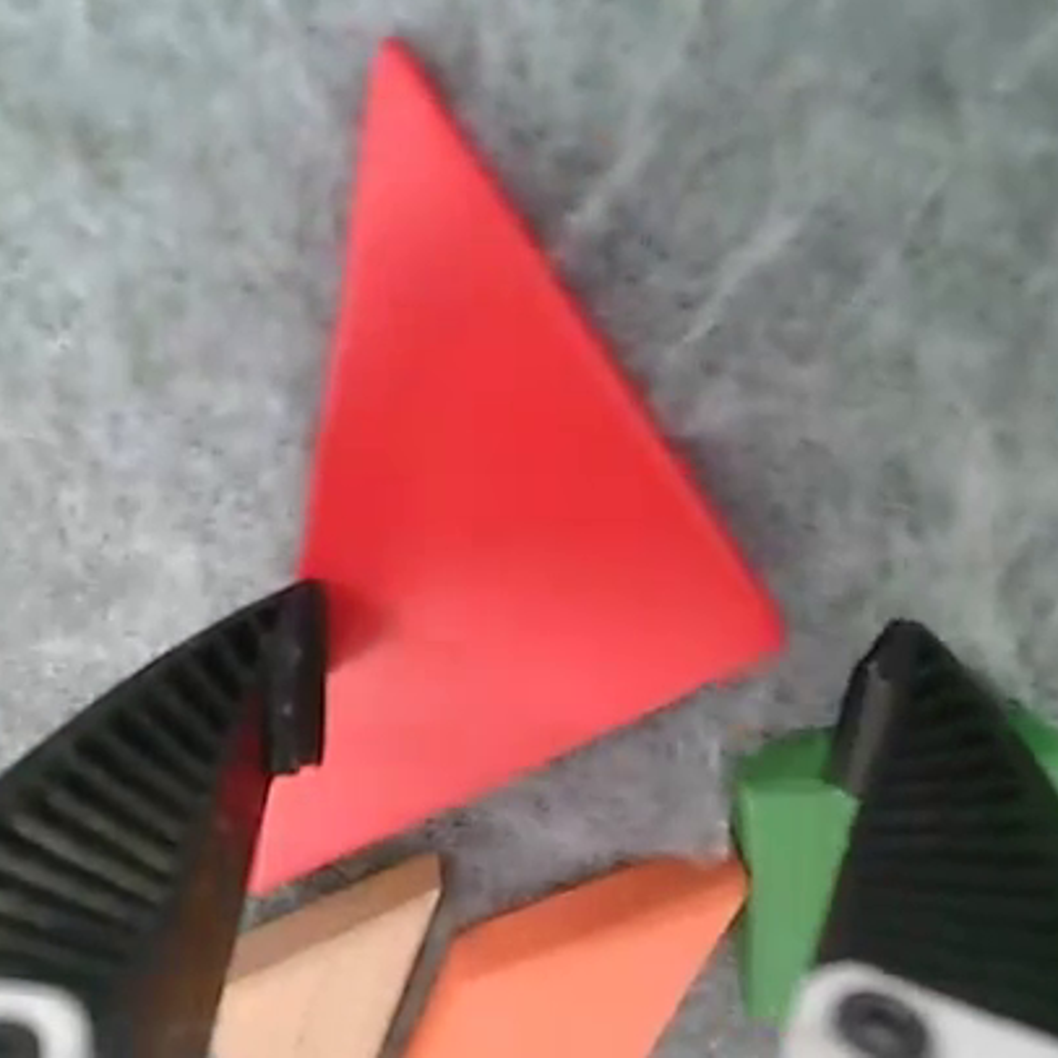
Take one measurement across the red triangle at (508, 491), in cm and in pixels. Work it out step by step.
Actual span ~ 3.8 cm
Endpoints: (315, 463), (720, 522)
Apparent span = sqrt((720 - 315)**2 + (522 - 463)**2) = 409 px
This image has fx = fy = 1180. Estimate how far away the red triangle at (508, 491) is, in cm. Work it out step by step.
Depth = focal length * actual span / apparent span = 1180 * 3.8 / 409 = 11.0 cm
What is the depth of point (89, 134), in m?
0.106
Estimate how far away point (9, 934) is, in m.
0.080
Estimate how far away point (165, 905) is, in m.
0.084
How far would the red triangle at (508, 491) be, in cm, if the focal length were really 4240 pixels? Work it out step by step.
Depth = focal length * actual span / apparent span = 4240 * 3.8 / 409 = 39.4 cm
